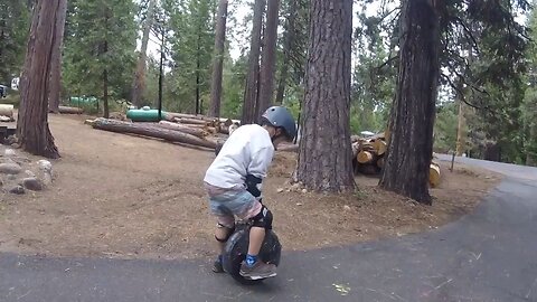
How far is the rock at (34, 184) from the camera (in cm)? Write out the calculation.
Edge pixels: (22, 182), (42, 184)
Actual span ≈ 29.7 cm
Span in pixels = √((42 − 22)² + (184 − 182)²) = 20 px
Focal length ≈ 550 px
Distance = focal length × actual span / span in pixels = 550 × 29.7 / 20 = 816.8 cm
